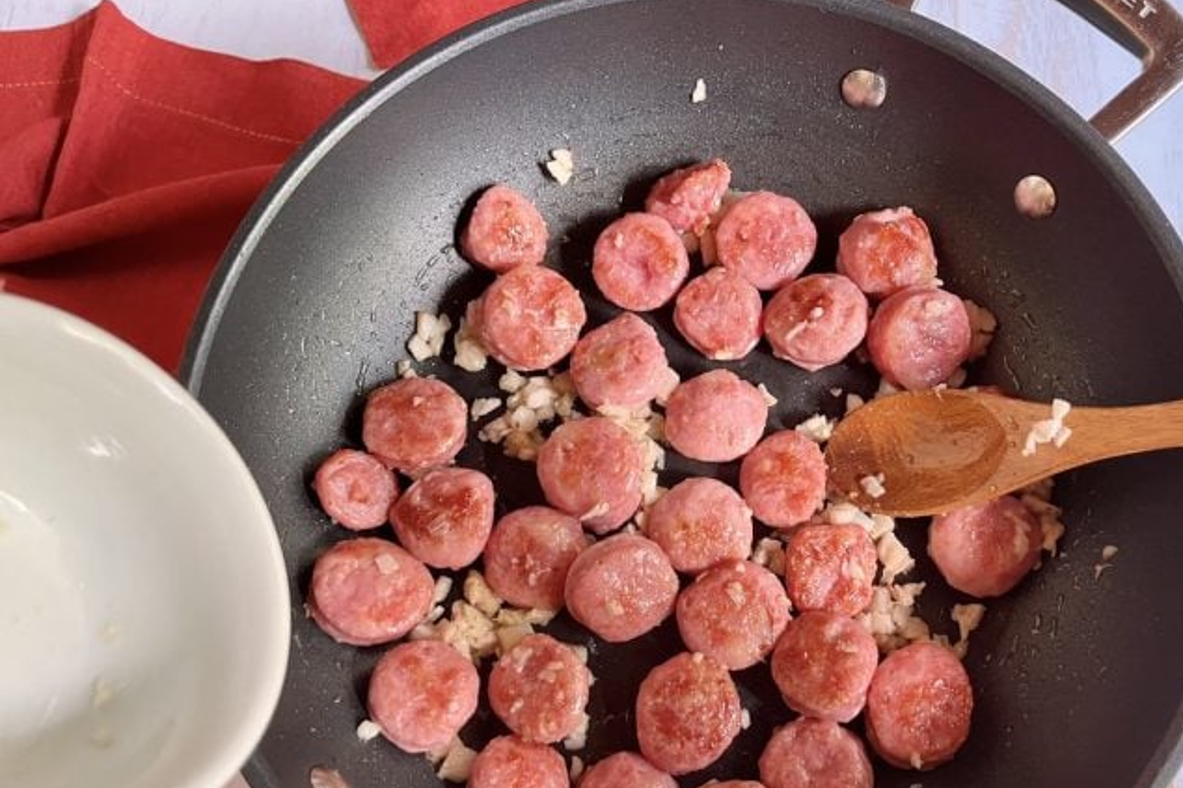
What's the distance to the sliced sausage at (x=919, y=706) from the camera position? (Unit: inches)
20.4 in

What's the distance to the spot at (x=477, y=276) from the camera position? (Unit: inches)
21.9 in

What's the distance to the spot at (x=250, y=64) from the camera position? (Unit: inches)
23.1 in

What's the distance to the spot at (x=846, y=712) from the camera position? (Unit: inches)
20.4 in

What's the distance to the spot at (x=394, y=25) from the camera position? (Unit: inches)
23.5 in

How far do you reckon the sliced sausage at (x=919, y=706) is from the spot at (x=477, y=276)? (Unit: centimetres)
17.9 cm

